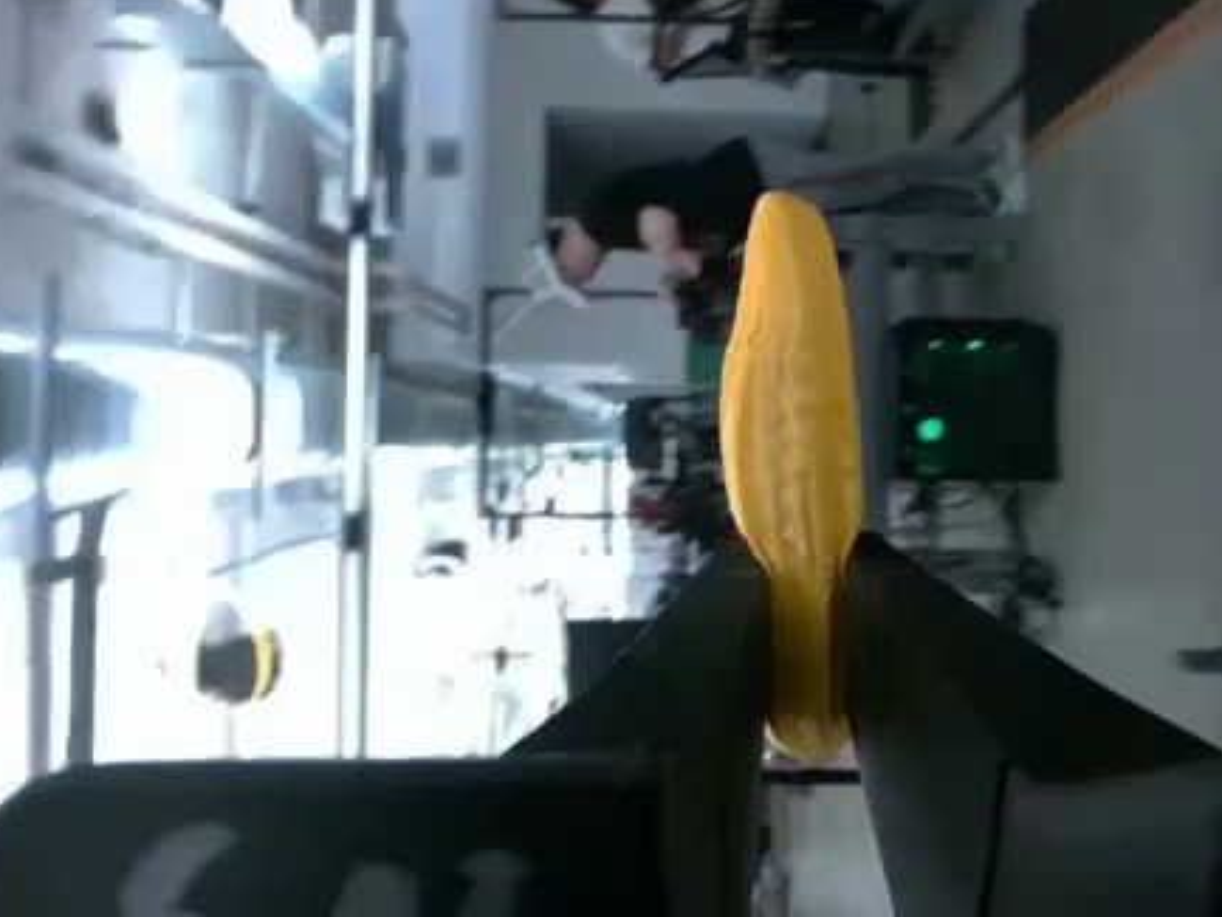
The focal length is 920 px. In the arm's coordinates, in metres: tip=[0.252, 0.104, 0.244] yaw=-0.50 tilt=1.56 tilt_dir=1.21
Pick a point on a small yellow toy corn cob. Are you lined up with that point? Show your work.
Small yellow toy corn cob: pixel (785, 452)
Going straight down, the gripper lands: right of the image
Offset right in the image ≈ 0.017 m (as if seen from straight overhead; perspective puts the point's pixel left of the landing spot)
Offset up in the image ≈ -0.001 m
Image right, in the arm's axes = (cos(yaw), sin(yaw)) = (cos(-0.50), sin(-0.50)) = (0.878, -0.479)
Image up, in the arm's axes = (-sin(yaw), cos(yaw)) = (0.479, 0.878)
Move = offset right × image right + offset up × image up = 0.017 × (0.878, -0.479) + (-0.001) × (0.479, 0.878) = (0.014, -0.009) m
Target = tip + move = (0.252, 0.104) + (0.014, -0.009) = (0.266, 0.095) m
Length of the move = √(0.014² + (-0.009)²) = 0.017 m
Lined up (within 0.02 m)? 0.017 < 0.02, so yes
